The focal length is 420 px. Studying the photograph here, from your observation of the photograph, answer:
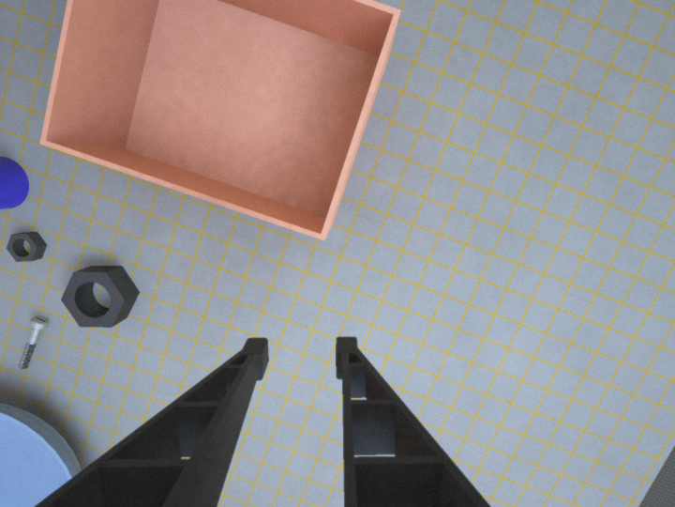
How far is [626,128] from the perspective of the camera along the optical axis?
26.9cm

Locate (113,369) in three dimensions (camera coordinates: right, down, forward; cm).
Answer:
(-16.7, 8.6, 31.6)

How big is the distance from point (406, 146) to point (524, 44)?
9.4 cm

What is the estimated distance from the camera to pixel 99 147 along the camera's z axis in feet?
0.821

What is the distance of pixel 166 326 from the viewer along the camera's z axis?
1.011 feet

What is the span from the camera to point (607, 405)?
303 mm

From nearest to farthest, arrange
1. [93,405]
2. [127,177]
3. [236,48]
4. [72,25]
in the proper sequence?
[72,25] < [236,48] < [127,177] < [93,405]

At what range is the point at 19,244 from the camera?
0.298 m

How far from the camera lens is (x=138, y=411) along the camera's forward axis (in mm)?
322

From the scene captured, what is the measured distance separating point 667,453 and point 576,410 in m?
0.075

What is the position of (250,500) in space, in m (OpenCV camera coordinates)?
(-0.068, 0.193, 0.331)

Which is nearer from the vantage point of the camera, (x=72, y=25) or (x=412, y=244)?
(x=72, y=25)

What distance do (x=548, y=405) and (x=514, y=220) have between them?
0.450 feet

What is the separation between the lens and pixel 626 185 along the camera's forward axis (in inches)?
10.85

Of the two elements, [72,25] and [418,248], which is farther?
[418,248]

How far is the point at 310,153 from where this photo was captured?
27.8 cm

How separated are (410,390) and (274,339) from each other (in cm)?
10.5
